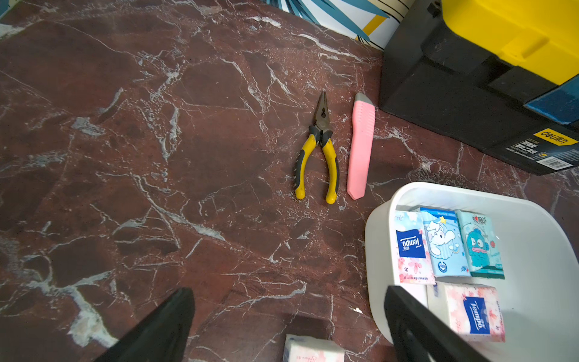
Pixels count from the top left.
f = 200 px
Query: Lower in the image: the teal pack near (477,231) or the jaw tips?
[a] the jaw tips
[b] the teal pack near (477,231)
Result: [a] the jaw tips
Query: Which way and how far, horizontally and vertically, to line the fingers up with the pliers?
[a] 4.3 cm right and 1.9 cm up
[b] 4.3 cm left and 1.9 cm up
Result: [a] 4.3 cm right and 1.9 cm up
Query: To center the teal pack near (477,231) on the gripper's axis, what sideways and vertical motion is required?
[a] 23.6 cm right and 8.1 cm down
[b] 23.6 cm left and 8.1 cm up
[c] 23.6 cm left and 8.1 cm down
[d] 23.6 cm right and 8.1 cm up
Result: [a] 23.6 cm right and 8.1 cm down
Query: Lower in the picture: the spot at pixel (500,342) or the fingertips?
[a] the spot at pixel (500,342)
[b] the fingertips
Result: [a] the spot at pixel (500,342)
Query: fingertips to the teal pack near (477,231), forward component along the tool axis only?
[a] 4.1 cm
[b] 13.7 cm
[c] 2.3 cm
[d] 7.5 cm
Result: [b] 13.7 cm
